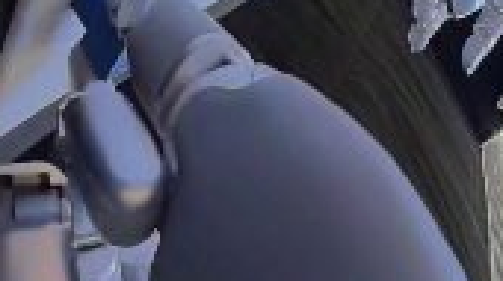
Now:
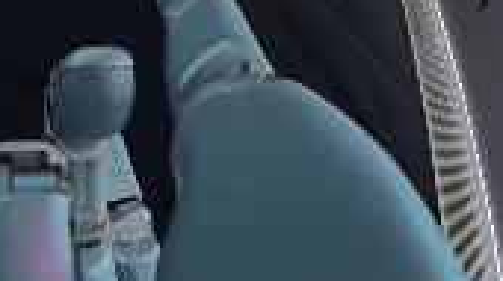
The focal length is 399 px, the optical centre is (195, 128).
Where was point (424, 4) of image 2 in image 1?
out of view
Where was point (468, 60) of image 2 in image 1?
out of view
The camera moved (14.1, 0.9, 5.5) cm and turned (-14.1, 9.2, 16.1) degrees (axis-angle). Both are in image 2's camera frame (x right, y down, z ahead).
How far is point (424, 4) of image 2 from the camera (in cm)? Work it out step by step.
Match in image 1: out of view, so can't triangulate
Estimated depth ≈ 227.7 cm
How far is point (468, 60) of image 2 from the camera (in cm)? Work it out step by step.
Match in image 1: out of view, so can't triangulate
Estimated depth ≈ 178.7 cm
